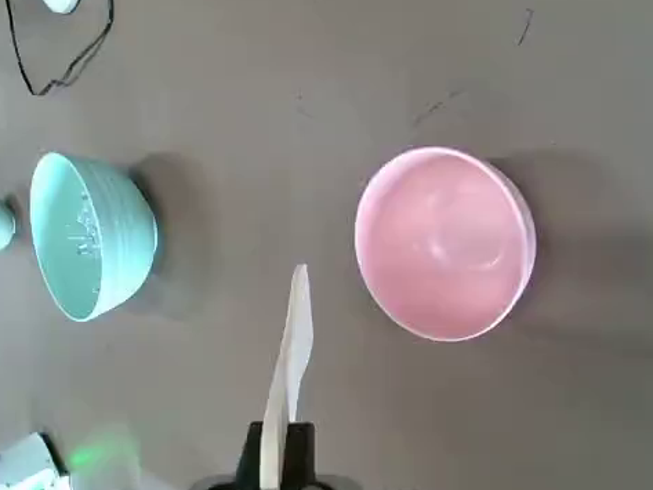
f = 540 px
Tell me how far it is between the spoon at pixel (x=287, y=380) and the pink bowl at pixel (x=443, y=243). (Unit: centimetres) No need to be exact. Approximately 24cm.
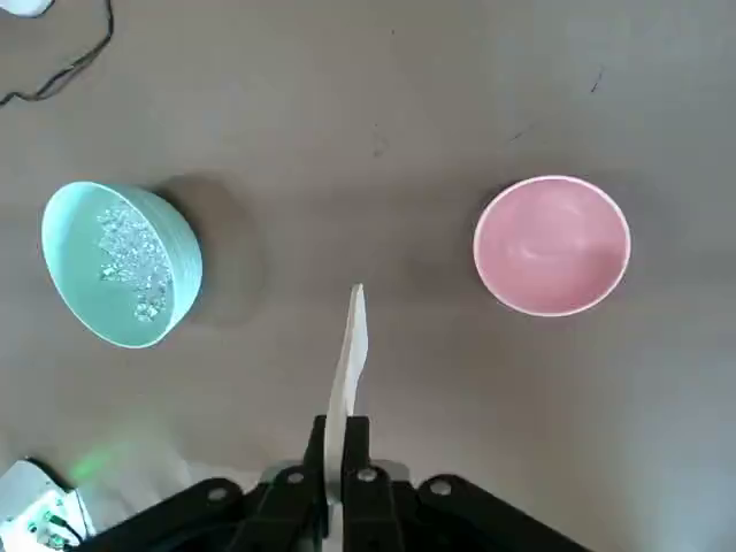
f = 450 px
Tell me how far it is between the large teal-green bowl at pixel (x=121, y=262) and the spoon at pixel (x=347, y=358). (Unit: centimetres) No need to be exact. Approximately 49cm.
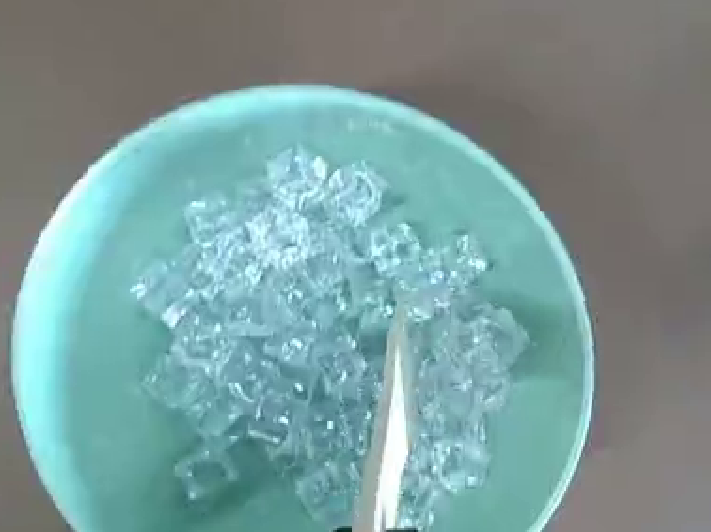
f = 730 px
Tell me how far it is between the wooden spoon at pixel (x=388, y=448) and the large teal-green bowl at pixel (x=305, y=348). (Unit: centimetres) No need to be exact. Approximately 15cm.
